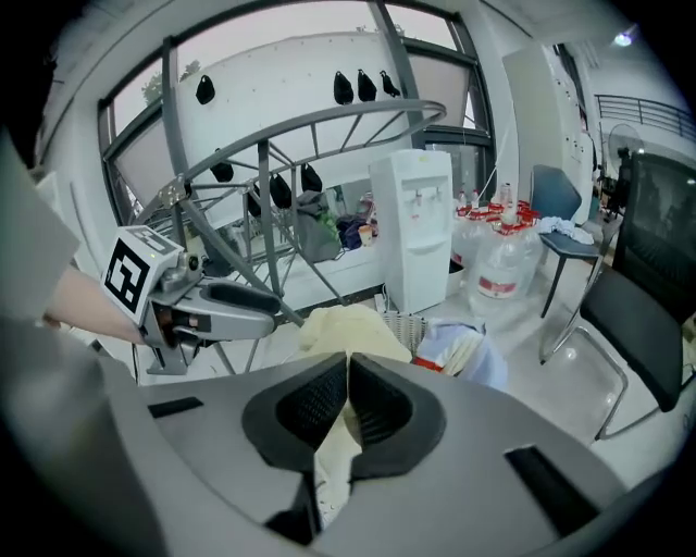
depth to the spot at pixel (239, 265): 35 cm
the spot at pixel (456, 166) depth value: 127 cm
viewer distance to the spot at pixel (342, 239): 110 cm
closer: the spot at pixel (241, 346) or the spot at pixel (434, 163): the spot at pixel (434, 163)
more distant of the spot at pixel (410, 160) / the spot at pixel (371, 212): the spot at pixel (371, 212)
